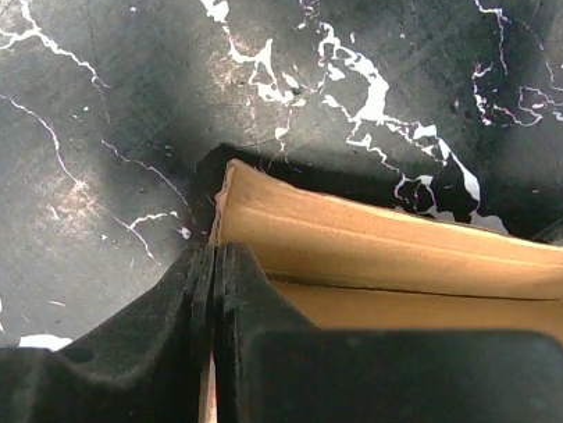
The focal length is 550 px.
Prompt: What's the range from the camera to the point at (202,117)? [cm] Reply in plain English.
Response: Roughly 16.3cm.

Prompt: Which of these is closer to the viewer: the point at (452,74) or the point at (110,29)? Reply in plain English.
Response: The point at (110,29) sits closer.

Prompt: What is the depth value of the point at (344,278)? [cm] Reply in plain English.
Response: 19.5cm.

